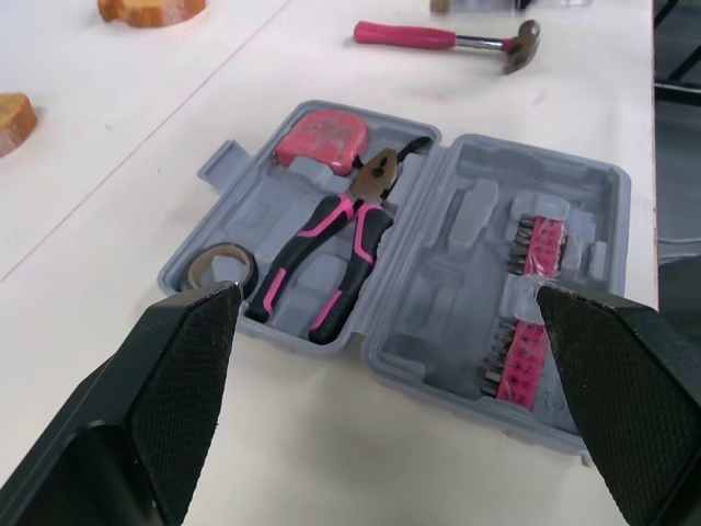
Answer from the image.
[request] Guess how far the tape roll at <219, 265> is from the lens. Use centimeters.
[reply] 26.4 cm
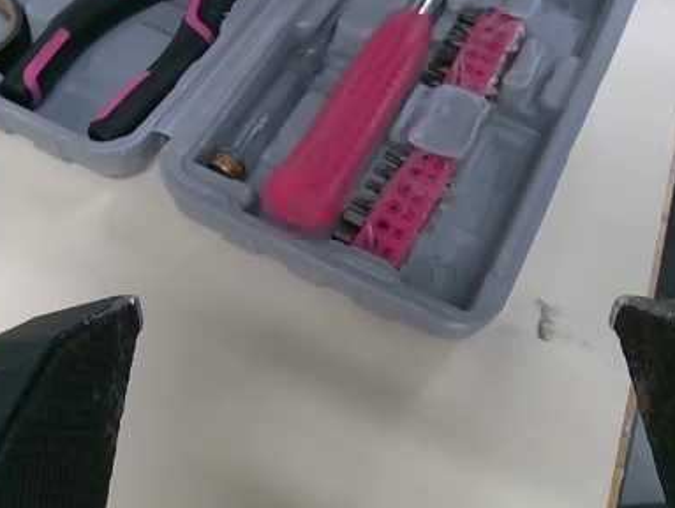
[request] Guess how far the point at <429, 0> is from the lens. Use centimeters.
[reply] 27.7 cm
